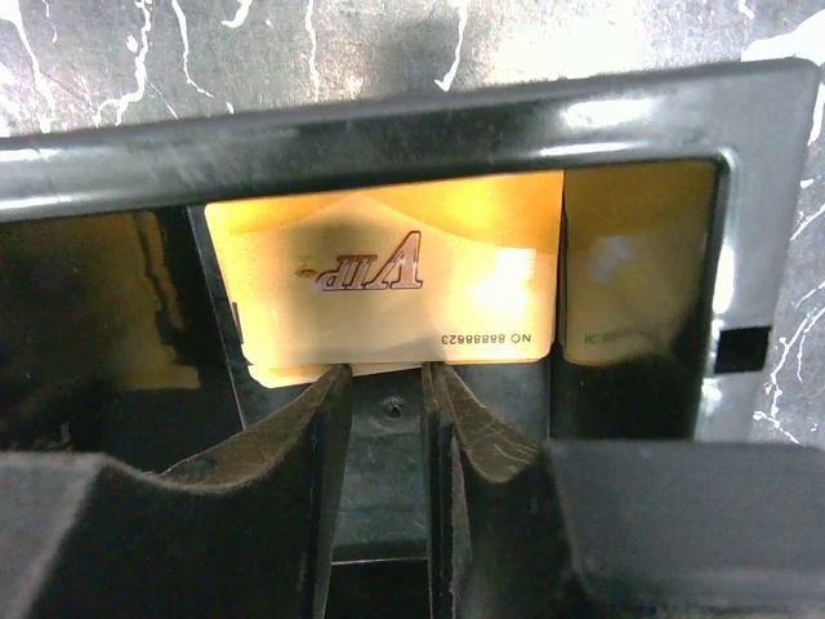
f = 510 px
How far off is the gold VIP card at (387, 277) from the hand's fingertips? Answer in a sentence.
It's 31mm.
